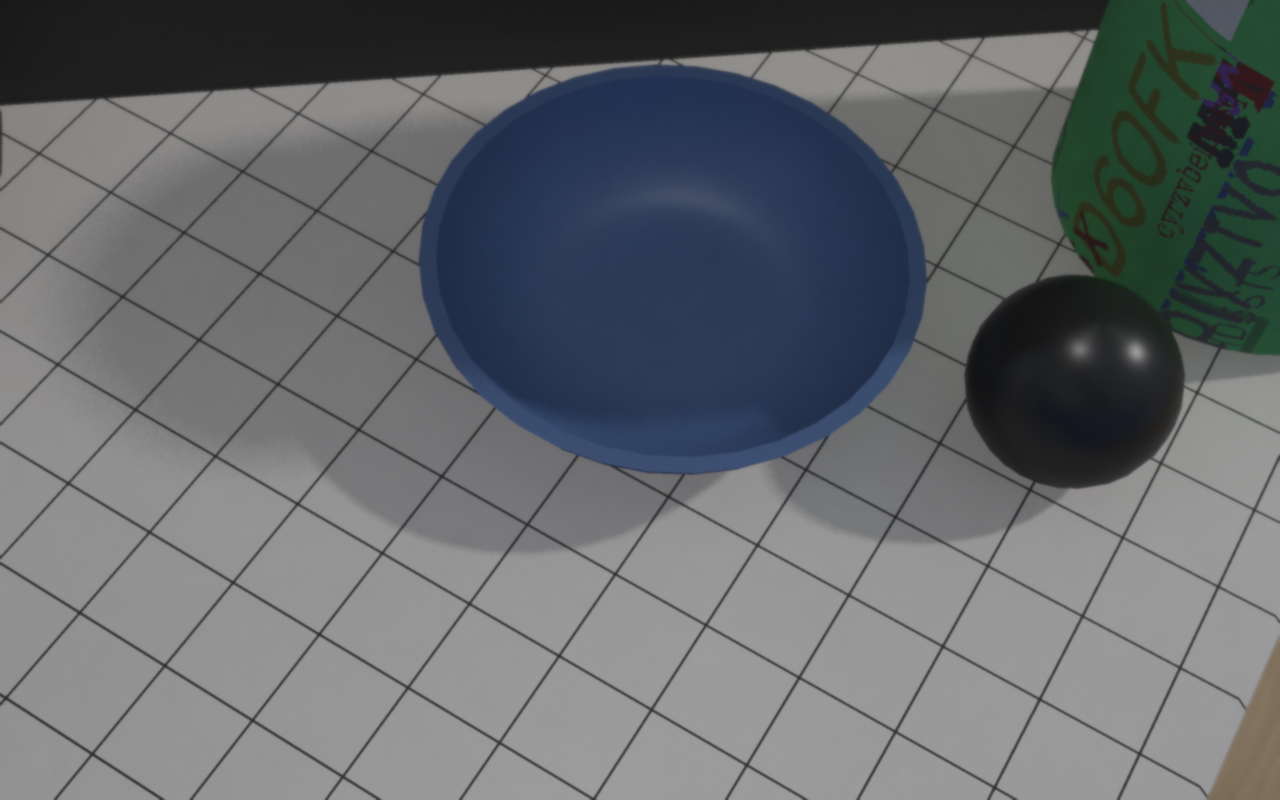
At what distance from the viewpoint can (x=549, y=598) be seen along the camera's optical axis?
0.293 meters

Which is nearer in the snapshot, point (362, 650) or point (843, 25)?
point (362, 650)

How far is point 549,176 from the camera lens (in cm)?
32.8

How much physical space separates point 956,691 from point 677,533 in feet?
0.175

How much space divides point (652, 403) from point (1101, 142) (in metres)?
0.091

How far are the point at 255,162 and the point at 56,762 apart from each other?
12.3 centimetres

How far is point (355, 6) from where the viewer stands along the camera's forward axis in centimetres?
33.5

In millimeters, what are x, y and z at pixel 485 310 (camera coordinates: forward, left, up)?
(311, 27, 16)

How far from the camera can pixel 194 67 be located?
1.124 ft

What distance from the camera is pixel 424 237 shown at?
30.5 centimetres

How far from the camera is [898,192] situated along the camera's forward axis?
1.034ft

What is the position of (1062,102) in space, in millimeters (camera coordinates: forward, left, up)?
(357, -86, 60)

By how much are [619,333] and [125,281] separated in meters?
0.092

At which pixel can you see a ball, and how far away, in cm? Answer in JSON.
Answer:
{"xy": [1074, 381], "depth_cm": 28.1}

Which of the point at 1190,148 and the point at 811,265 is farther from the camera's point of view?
the point at 811,265

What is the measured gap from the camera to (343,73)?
350 mm

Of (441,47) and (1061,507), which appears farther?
(441,47)

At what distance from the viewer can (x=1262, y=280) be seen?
11.85 inches
